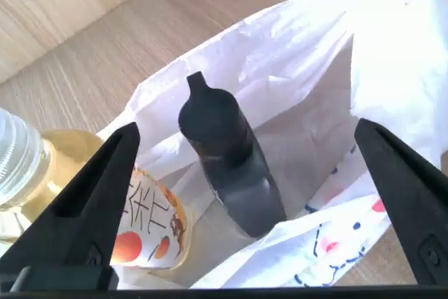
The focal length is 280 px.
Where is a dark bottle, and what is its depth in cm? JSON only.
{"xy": [213, 124], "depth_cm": 13.4}
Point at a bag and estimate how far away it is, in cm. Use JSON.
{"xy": [336, 57], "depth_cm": 25.4}
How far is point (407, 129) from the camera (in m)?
0.163
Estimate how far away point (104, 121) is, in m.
0.336
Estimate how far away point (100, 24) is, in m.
0.441
